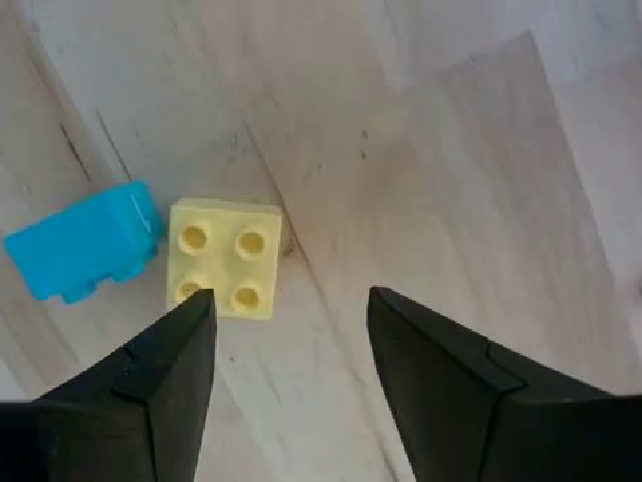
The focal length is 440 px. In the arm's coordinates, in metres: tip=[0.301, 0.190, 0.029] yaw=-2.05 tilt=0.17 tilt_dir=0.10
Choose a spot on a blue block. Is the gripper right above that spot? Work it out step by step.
Blue block: pixel (84, 241)
Spot straight below the gripper: (302, 271)
Offset right in the picture ≈ -0.056 m
Offset up in the picture ≈ 0.016 m
Picture right, in the arm's axes = (cos(yaw), sin(yaw)) = (cos(-2.05), sin(-2.05)) = (-0.461, -0.887)
Picture up, in the arm's axes = (-sin(yaw), cos(yaw)) = (0.887, -0.461)
Move = offset right × picture right + offset up × picture up = -0.056 × (-0.461, -0.887) + 0.016 × (0.887, -0.461) = (0.040, 0.042) m
New position = tip + move = (0.301, 0.190) + (0.040, 0.042) = (0.341, 0.232) m
Distance to move = √(0.040² + 0.042²) = 0.058 m
Lined up (within 0.02 m)? 0.058 ≥ 0.02, so no
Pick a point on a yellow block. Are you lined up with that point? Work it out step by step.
Yellow block: pixel (224, 257)
Spot straight below the gripper: (302, 271)
Offset right in the picture ≈ -0.022 m
Offset up in the picture ≈ 0.009 m
Picture right, in the arm's axes = (cos(yaw), sin(yaw)) = (cos(-2.05), sin(-2.05)) = (-0.461, -0.887)
Picture up, in the arm's axes = (-sin(yaw), cos(yaw)) = (0.887, -0.461)
Move = offset right × picture right + offset up × picture up = -0.022 × (-0.461, -0.887) + 0.009 × (0.887, -0.461) = (0.018, 0.015) m
New position = tip + move = (0.301, 0.190) + (0.018, 0.015) = (0.319, 0.205) m
Distance to move = √(0.018² + 0.015²) = 0.023 m
Lined up (within 0.02 m)? 0.023 ≥ 0.02, so no
